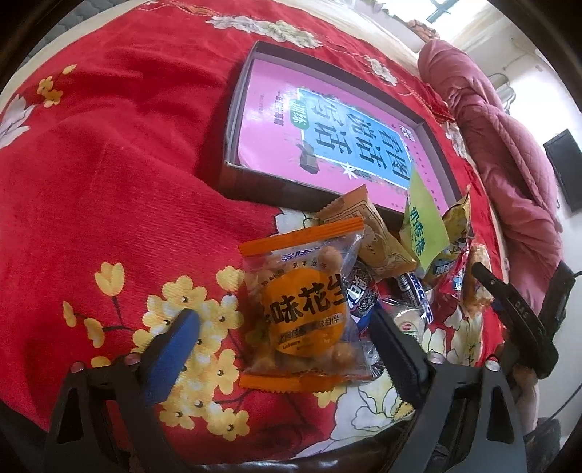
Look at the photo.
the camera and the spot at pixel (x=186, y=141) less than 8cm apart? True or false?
false
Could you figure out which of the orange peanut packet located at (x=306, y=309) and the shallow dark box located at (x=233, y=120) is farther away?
the shallow dark box
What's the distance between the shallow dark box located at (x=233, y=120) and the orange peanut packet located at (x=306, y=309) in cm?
12.4cm
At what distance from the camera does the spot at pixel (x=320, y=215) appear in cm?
14.7cm
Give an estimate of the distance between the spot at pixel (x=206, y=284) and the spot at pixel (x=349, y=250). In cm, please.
7.6cm
